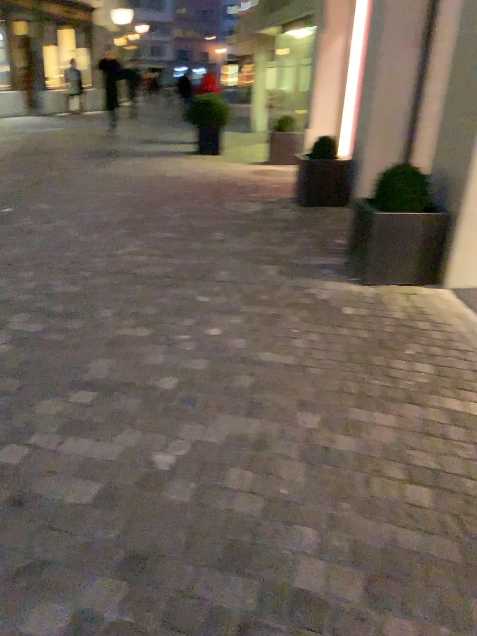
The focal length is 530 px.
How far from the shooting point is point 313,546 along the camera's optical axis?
5.09 ft

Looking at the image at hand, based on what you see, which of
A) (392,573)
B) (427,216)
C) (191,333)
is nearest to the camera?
(392,573)

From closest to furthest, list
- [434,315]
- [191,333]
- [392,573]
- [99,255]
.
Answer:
[392,573] < [191,333] < [434,315] < [99,255]

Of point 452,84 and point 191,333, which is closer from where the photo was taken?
point 191,333

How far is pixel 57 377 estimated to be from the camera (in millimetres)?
2336

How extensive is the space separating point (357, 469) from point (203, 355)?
3.24 feet

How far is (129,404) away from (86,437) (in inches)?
9.9

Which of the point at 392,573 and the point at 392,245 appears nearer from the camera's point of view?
the point at 392,573

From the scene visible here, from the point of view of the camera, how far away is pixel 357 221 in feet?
12.1

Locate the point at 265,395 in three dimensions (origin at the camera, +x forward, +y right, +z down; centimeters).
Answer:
(229, 12, 36)

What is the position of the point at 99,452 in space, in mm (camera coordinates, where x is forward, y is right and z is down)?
(1881, -493, 503)

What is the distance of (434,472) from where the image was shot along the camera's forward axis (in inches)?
75.3

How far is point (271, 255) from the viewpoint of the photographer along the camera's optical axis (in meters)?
4.15

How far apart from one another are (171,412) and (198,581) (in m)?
0.80

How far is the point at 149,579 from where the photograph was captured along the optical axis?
4.62ft

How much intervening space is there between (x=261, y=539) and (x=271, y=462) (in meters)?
0.36

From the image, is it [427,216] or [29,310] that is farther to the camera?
[427,216]

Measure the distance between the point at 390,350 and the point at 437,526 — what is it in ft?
3.94

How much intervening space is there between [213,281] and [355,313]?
0.99 metres

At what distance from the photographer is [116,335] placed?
275 cm

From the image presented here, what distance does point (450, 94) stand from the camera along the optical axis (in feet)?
11.1

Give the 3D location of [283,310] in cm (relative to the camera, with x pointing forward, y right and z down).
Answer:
(317, 27, 0)

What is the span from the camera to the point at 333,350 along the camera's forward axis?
272cm
